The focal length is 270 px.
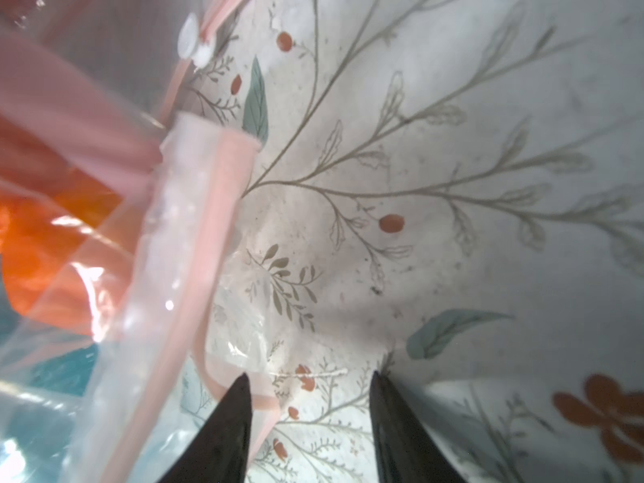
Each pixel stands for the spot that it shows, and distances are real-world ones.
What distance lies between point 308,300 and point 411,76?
83 mm

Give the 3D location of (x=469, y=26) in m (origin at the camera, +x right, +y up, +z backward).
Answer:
(0.035, 0.048, -0.065)

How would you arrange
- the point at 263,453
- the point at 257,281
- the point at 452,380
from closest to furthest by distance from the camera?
the point at 452,380 < the point at 257,281 < the point at 263,453

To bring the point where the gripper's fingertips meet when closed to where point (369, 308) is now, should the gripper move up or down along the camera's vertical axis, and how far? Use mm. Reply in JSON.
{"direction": "up", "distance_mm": 27}

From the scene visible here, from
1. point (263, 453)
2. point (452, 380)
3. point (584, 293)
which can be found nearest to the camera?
point (584, 293)

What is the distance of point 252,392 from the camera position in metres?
0.146

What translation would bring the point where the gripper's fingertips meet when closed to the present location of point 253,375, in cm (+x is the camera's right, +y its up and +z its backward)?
(-3.6, -2.0, -5.4)

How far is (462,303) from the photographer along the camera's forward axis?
78mm

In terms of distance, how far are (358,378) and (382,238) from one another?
0.179 ft

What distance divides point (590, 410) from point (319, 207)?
8.9 centimetres

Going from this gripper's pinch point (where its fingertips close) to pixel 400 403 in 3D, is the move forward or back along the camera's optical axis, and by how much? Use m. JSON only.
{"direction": "back", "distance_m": 0.017}

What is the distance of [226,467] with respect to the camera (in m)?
0.069

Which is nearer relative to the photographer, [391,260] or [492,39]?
[492,39]

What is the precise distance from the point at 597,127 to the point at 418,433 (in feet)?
0.244

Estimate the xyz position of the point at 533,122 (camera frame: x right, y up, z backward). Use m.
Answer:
(0.047, 0.025, -0.062)

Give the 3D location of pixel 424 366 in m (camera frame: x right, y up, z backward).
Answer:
(0.033, -0.038, -0.089)

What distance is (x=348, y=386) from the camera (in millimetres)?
111

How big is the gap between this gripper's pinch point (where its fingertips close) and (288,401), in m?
0.053

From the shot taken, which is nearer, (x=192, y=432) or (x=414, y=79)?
(x=414, y=79)

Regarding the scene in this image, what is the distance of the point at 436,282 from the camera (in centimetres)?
8.2

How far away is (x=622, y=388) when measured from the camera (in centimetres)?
6.2

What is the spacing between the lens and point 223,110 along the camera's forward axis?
124 millimetres

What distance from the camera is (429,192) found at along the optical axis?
7.8 centimetres

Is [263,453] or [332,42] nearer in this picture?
[332,42]

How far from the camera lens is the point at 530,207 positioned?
0.213 feet

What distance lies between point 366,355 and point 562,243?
0.221 ft

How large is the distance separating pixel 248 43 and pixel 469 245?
108 mm
